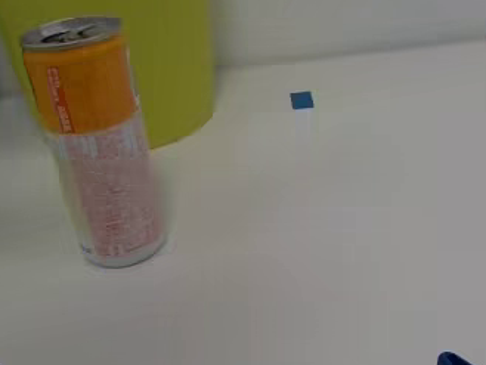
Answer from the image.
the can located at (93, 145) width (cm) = 4.9
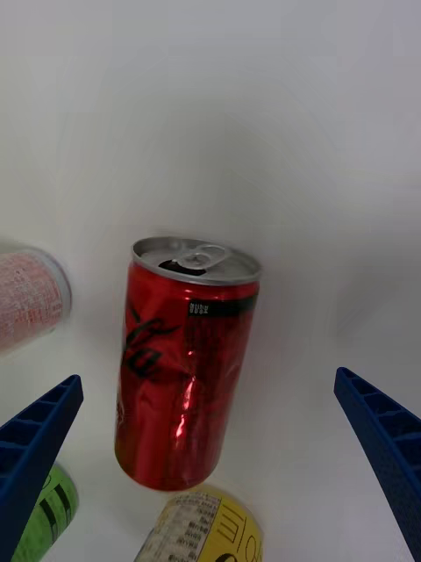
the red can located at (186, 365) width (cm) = 5.0
